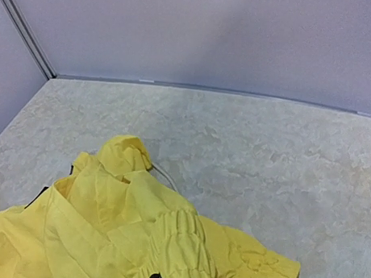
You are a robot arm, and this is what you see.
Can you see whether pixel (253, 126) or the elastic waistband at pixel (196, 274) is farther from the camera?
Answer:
pixel (253, 126)
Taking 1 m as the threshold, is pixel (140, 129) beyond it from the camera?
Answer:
No.
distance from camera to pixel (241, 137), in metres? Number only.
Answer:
0.493
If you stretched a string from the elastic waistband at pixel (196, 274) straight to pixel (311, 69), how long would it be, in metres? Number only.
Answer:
0.484
